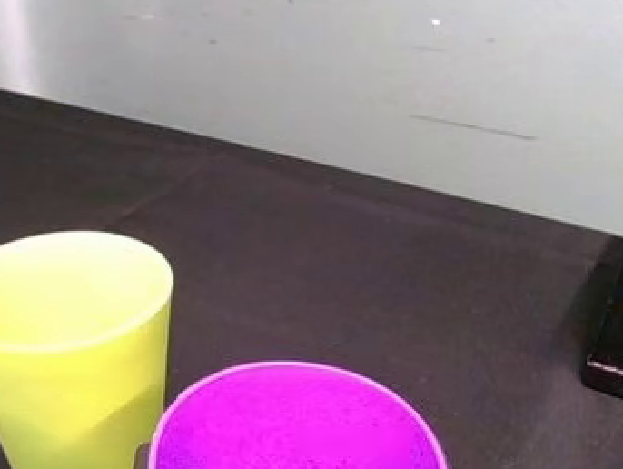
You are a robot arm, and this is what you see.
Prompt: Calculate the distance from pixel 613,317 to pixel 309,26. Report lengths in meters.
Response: Around 0.554m, point to point.

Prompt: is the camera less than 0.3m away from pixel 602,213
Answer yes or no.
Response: No

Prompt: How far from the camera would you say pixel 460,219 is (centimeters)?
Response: Depth: 42.8cm.

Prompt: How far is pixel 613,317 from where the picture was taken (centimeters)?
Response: The depth is 28.0cm.

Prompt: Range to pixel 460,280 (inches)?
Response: Somewhere near 14.5in.

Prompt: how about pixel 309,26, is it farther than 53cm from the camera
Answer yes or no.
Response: Yes

